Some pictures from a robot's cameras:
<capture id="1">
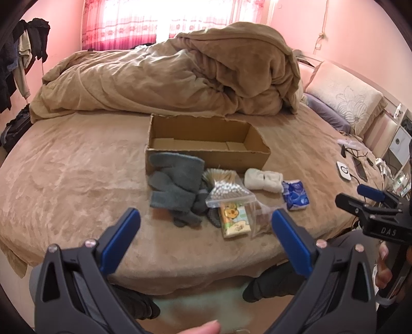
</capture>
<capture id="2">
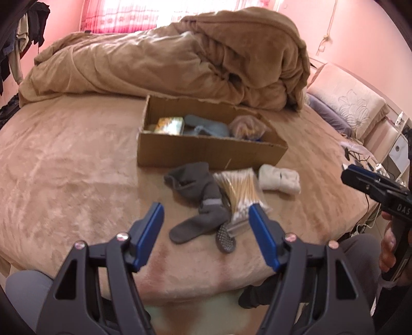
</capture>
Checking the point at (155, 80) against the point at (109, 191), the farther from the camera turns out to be the point at (155, 80).
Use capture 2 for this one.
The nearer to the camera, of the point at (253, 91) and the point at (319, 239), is the point at (319, 239).
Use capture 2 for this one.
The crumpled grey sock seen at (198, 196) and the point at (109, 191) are 124 mm apart.
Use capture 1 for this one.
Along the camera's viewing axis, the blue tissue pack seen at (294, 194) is 302 mm out.
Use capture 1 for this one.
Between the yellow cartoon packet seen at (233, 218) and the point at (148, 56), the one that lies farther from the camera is the point at (148, 56).
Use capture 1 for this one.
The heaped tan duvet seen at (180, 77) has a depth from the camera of 433 mm.
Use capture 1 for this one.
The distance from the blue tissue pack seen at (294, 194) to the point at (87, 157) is 489 mm.
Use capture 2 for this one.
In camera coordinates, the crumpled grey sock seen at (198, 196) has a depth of 200 mm.
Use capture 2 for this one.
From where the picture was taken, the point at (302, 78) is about 461 mm away.
